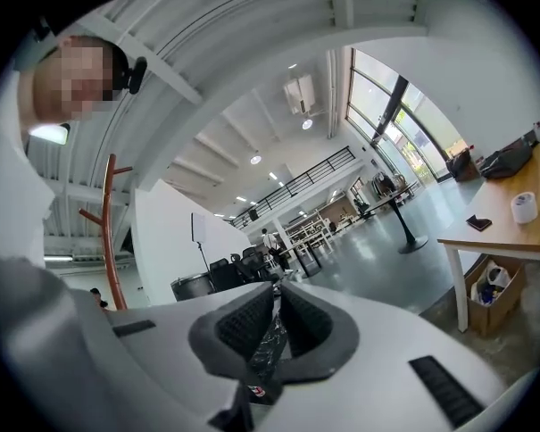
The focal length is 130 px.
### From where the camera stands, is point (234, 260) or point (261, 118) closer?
point (234, 260)

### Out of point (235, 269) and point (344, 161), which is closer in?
point (235, 269)

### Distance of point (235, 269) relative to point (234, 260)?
0.6 ft

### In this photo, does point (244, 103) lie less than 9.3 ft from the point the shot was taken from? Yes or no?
no

